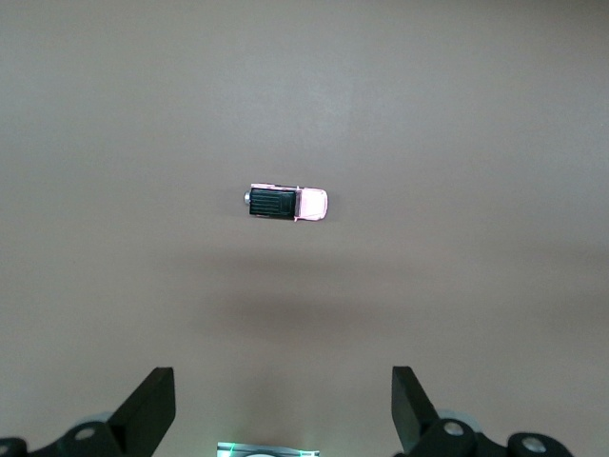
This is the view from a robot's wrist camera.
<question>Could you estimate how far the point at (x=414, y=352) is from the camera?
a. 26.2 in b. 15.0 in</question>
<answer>a</answer>
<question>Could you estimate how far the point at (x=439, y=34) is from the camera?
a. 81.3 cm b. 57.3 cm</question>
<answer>b</answer>
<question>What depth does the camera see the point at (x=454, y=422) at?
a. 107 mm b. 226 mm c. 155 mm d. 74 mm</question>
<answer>a</answer>
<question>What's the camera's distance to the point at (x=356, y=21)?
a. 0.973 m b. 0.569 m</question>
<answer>b</answer>
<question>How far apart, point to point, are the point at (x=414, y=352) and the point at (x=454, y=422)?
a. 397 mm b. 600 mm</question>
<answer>b</answer>
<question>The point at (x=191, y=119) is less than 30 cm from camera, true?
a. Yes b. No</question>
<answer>b</answer>
